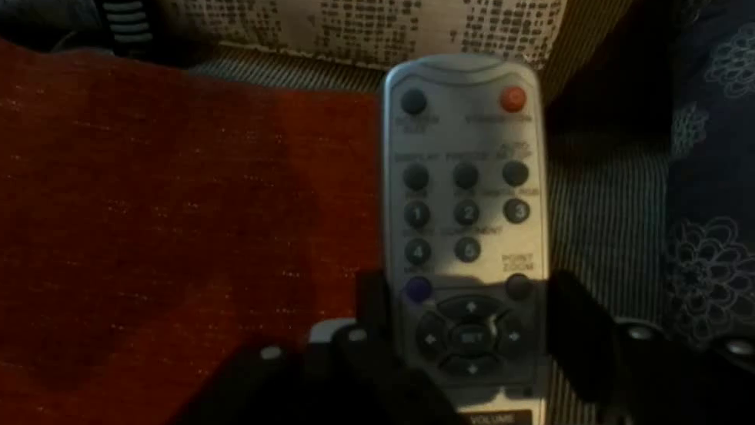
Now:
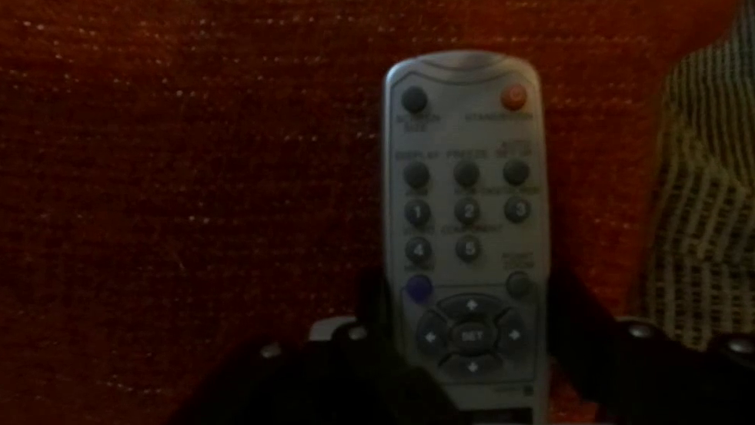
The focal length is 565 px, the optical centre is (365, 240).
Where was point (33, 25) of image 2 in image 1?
[115, 326]
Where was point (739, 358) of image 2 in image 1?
on the gripper
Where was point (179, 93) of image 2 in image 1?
[198, 369]
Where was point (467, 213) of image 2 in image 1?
moved
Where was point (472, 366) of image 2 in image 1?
moved
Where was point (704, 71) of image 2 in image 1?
hidden
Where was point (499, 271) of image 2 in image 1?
moved
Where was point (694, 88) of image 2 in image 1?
hidden
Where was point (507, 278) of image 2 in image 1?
moved
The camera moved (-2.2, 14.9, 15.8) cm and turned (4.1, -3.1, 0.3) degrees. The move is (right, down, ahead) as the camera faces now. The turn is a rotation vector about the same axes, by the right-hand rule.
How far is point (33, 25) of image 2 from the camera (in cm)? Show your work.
In image 1: (115, 326)
Lens distortion: small
Without the rotation = (115, 326) rotated by (-4.1, 3.1, -0.3) degrees = (148, 367)
Shift in y = 367 - 25 = 342 px
Pixels from centre = 367 - 240 = 127 px
Depth = (focal length * move down - pixels from centre * move ahead) / shift = (565 * 14.9 - 127 * 15.8) / 342 = (8418.5 - 2006.6) / 342 = 6411.9 / 342 = 18.7 cm
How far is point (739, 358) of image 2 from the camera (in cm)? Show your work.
In image 1: it moves with the camera, so can't triangulate
Depth by eye ~ 11.4 cm
